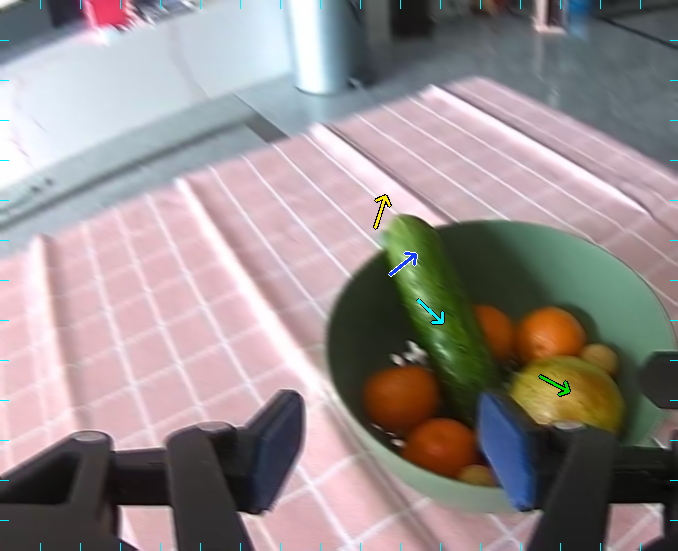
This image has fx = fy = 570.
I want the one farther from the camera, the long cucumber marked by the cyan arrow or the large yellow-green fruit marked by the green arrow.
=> That's the long cucumber.
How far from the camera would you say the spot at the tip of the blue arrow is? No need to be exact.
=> I'd say 33 cm.
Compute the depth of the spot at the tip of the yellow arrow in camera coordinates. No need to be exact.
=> Estimated at 54 cm.
